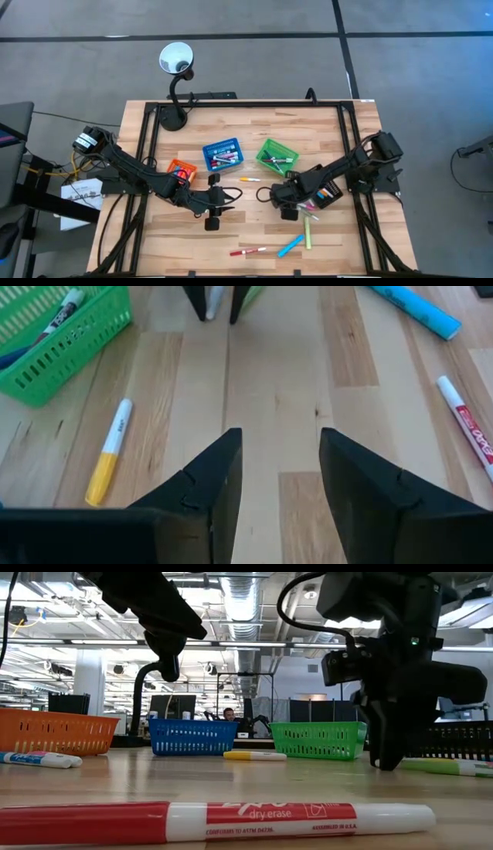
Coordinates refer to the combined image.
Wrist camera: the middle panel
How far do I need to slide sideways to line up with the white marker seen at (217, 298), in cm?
4.9 to the left
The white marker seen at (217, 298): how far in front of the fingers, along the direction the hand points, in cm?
26.5
